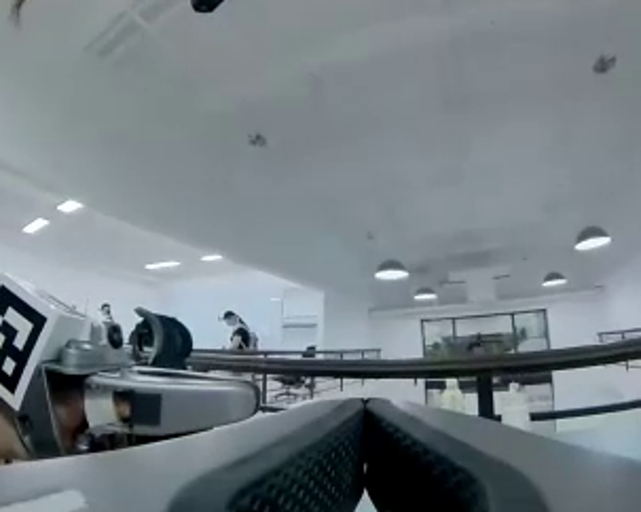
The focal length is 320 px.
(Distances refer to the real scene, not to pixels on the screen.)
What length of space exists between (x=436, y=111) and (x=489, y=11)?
128.1cm

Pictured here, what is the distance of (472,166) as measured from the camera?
4065mm

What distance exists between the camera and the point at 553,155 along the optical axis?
3612mm

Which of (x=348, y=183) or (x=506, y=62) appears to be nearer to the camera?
(x=506, y=62)

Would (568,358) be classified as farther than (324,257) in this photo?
No

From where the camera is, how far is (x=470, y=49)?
241.4 centimetres

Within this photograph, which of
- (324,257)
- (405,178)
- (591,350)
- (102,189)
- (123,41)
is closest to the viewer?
(591,350)

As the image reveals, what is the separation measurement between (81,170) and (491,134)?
447.2 cm

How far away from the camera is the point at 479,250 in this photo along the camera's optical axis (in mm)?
6385

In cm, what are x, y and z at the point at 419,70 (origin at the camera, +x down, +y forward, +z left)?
(-181.5, 272.8, -93.9)

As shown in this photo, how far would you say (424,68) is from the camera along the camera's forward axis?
2698 millimetres

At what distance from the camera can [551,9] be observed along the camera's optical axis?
1844mm

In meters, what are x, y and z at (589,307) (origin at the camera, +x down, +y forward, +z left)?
(1.244, 5.555, -5.823)

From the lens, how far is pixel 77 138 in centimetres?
246.0

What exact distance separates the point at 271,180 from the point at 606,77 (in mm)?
4424

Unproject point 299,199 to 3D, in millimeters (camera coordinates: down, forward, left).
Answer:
(-885, 5035, 345)

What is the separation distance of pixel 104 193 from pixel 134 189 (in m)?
0.311

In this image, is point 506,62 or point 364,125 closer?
point 506,62

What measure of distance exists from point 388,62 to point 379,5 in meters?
0.606

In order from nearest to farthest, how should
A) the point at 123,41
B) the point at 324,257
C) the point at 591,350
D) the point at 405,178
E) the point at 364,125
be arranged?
the point at 591,350 < the point at 123,41 < the point at 364,125 < the point at 405,178 < the point at 324,257

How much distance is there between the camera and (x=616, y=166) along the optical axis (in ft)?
11.537

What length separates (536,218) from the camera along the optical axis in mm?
5125

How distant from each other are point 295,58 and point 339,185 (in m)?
2.222
